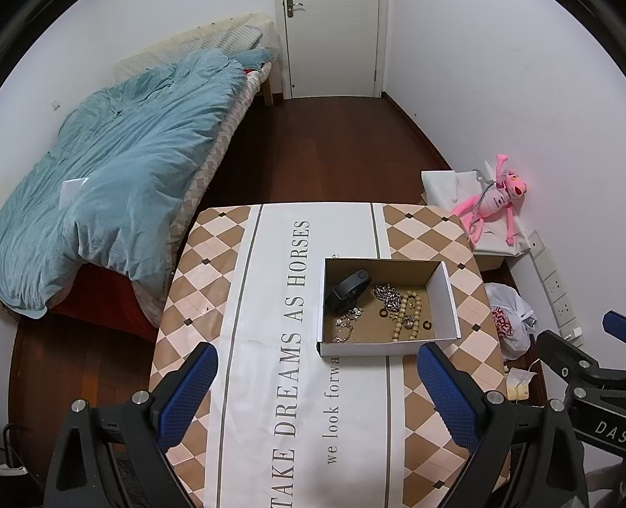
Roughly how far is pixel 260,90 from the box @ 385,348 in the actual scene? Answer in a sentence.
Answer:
The Euclidean distance from pixel 260,90 to the box @ 385,348 measures 236.4cm.
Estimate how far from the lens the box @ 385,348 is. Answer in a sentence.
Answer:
The box @ 385,348 is at a depth of 28.7cm.
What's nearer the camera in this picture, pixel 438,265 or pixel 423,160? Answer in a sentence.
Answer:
Measured from the camera, the closer of pixel 438,265 and pixel 423,160 is pixel 438,265.
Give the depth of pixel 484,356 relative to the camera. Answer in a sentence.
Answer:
The distance from the camera to pixel 484,356 is 30.5cm.
